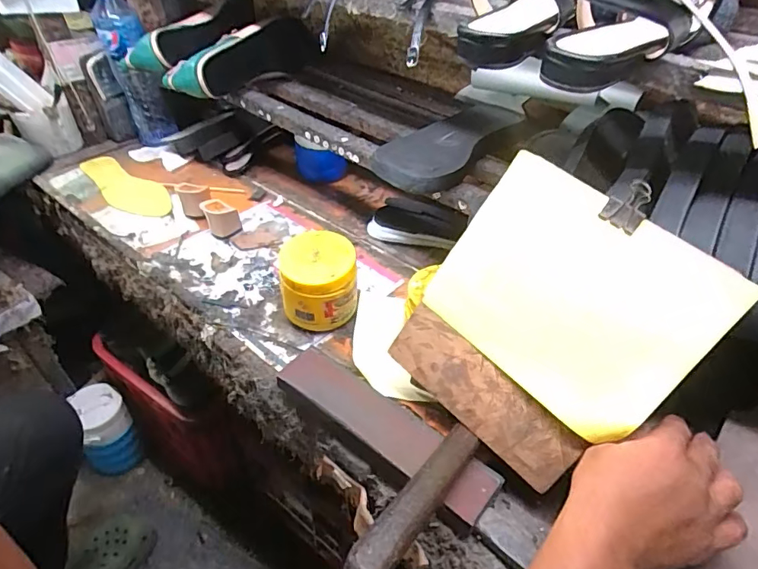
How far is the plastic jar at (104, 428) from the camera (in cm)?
104.7
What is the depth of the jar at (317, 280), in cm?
58.8
